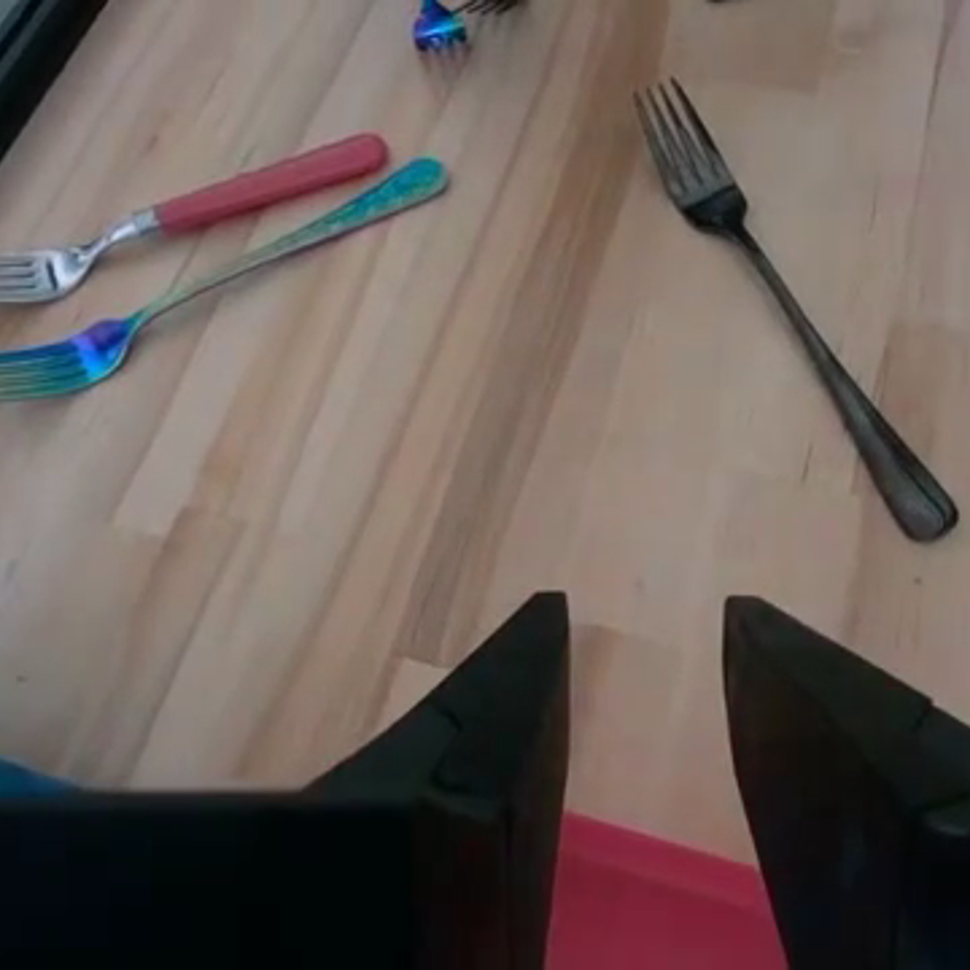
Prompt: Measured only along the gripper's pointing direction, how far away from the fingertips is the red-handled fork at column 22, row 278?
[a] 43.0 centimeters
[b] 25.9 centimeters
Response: b

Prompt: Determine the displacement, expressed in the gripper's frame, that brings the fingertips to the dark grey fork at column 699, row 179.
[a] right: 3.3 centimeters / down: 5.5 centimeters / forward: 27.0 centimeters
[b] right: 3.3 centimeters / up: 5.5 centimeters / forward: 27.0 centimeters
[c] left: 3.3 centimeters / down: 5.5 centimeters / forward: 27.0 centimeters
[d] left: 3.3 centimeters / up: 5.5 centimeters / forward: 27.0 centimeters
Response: b

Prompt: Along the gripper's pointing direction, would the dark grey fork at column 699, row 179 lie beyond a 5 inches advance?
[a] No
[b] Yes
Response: b

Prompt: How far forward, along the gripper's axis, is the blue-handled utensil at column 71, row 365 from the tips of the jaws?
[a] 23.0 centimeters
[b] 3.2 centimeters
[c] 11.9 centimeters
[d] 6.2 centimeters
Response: a

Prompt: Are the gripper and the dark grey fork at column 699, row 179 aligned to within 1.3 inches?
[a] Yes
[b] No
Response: b

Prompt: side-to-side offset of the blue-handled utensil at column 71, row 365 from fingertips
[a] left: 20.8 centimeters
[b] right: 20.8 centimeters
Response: a

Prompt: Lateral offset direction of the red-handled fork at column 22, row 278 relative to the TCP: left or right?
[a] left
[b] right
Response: a

